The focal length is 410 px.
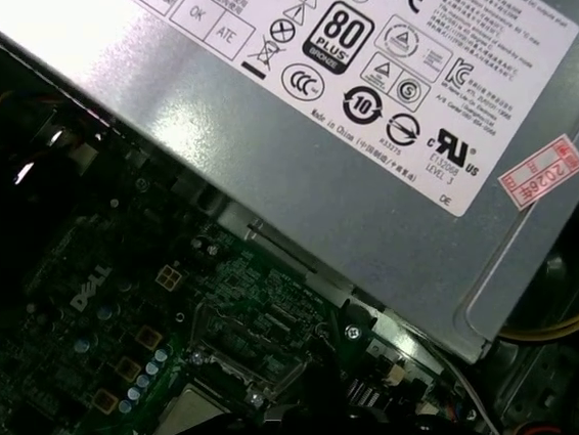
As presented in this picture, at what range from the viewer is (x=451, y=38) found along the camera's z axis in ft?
0.238

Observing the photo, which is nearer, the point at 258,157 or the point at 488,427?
the point at 258,157

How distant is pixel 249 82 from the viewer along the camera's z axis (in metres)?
0.072

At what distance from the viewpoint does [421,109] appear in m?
0.071

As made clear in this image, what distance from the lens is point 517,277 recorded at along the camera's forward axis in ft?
0.225

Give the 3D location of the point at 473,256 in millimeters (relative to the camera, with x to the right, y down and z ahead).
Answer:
(32, 7, 69)

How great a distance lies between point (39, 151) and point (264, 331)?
0.436 ft

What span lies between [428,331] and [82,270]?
0.192m

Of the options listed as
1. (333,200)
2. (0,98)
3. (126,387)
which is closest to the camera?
(333,200)

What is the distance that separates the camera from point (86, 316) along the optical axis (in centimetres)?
20.6

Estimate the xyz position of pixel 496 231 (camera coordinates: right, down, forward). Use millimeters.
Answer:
(36, 2, 69)

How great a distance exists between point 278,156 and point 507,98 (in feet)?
0.139

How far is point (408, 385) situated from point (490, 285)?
0.146 m

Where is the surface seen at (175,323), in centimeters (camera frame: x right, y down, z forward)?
(-5.8, 5.4, 20.6)

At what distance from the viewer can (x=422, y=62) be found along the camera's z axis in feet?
0.237

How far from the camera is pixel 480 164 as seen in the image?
0.231ft

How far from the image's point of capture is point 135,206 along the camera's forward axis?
0.212 metres

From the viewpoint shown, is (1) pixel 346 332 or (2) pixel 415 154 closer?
(2) pixel 415 154

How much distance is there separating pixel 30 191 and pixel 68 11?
0.117 m

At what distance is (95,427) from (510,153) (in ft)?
0.725

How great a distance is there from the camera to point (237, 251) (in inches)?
8.34

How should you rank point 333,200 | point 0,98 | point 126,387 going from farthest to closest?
point 126,387, point 0,98, point 333,200

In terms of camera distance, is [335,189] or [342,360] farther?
[342,360]
